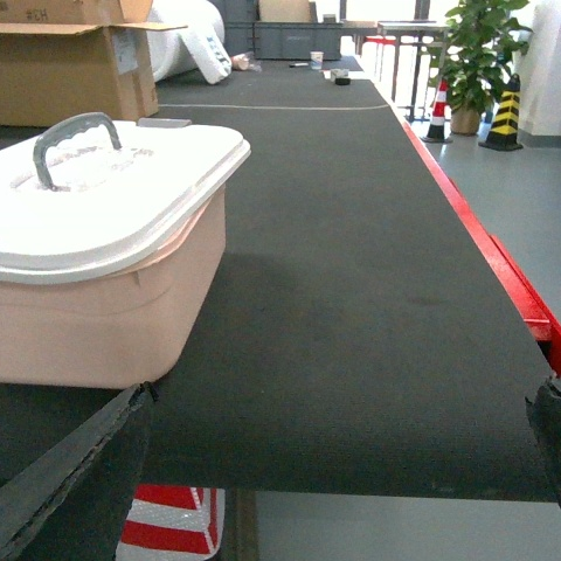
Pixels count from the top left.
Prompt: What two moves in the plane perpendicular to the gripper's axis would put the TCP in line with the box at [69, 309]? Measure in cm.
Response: Left by 17.9 centimeters, then down by 11.4 centimeters

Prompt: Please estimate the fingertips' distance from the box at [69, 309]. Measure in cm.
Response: Around 29.9 centimeters

